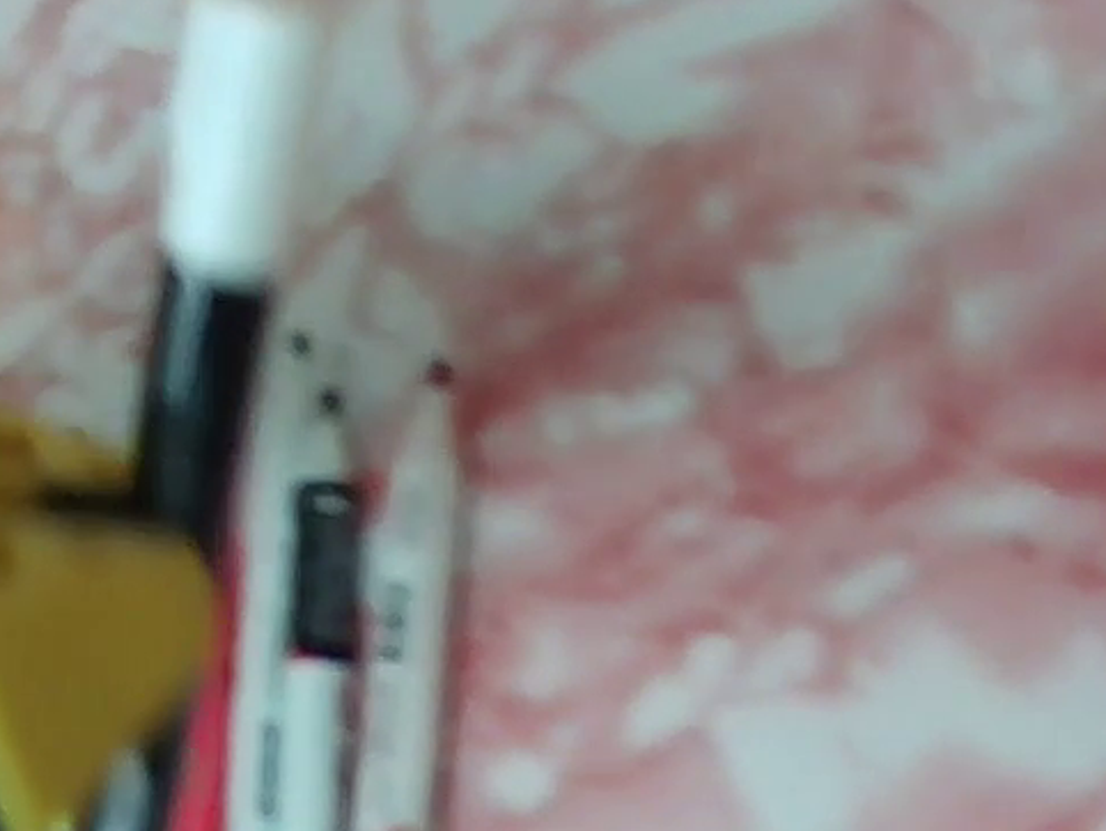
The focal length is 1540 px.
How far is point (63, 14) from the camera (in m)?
0.57
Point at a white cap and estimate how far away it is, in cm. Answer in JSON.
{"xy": [251, 58], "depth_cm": 16.7}
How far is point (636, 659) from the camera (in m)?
0.30
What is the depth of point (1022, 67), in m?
0.26
